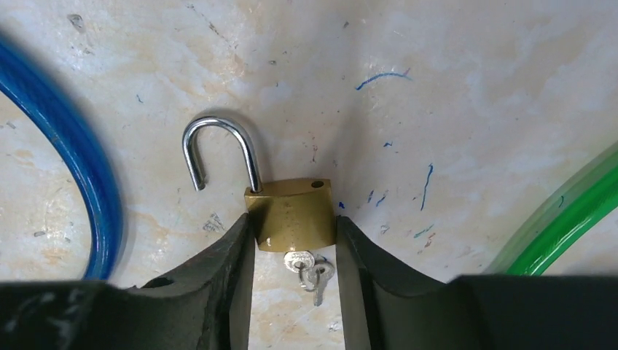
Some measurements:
Query: distance from camera to the table at x=451, y=87?
Result: I'd estimate 12.0cm.
Query: Work out which of point x=94, y=92 and the small key at x=309, y=269 is closer to the camera.
Result: Closer: point x=94, y=92
Query: The small key at x=309, y=269 and the table at x=451, y=87: distance?
Result: That's roughly 10.9cm.
Query: how far is it point x=65, y=123 to the brass padlock at x=292, y=212
Result: About 9.4cm apart.
Query: Estimate how far from the lens the brass padlock at x=292, y=212 is.
Result: Estimated at 13.3cm.
Query: Determine whether point x=65, y=123 is positioned farther from the camera than point x=167, y=253.
Result: no
